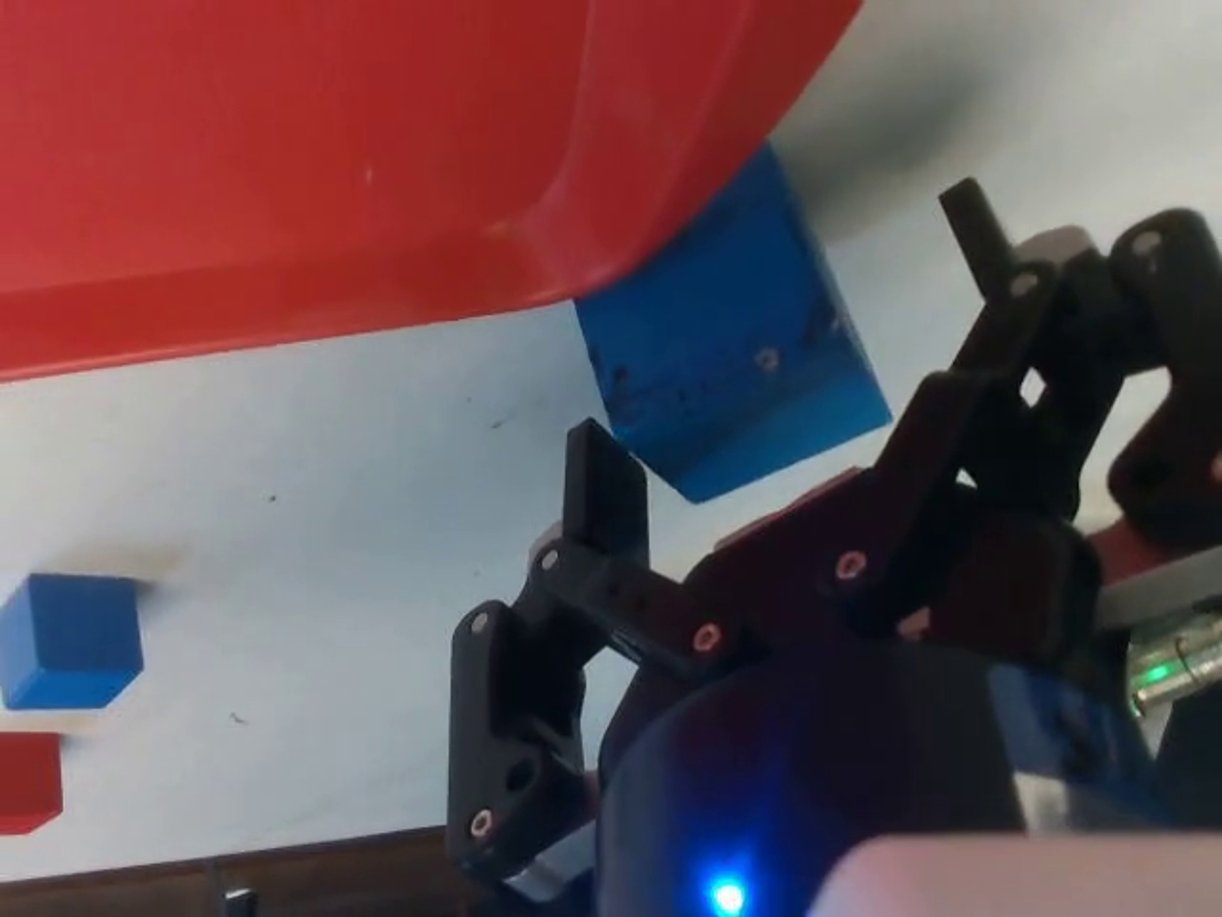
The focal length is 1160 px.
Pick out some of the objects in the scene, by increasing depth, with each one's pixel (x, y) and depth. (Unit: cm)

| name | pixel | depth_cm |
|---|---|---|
| red plastic bin | [178, 176] | 20.2 |
| blue block | [732, 358] | 22.3 |
| blue block | [67, 640] | 31.4 |
| red cube | [31, 786] | 41.5 |

